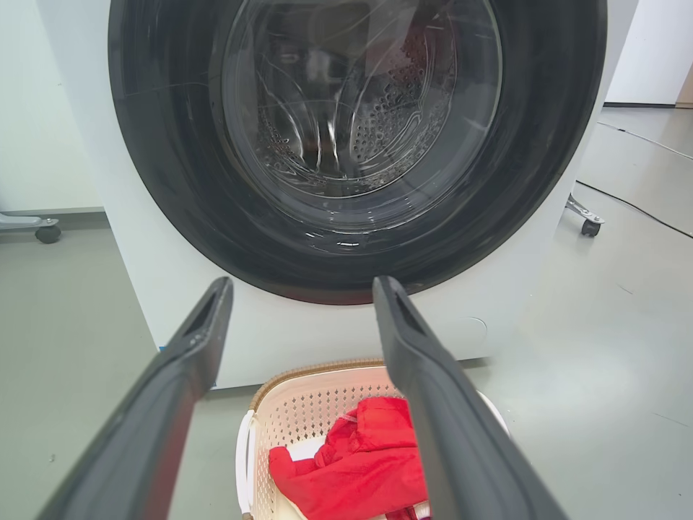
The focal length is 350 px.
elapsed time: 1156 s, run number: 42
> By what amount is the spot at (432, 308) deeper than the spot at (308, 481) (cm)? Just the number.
13.5
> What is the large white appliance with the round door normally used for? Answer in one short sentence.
It is normally used for washing clothes.
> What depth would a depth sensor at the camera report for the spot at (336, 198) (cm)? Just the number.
44.9
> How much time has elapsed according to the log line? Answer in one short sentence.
The elapsed time is 1156 s.
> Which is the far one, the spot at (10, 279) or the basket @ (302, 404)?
spot at (10, 279)
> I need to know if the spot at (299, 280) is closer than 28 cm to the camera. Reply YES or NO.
NO
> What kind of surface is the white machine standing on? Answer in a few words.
A smooth grey floor.
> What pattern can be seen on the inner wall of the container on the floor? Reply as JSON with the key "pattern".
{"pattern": "rows of small holes"}
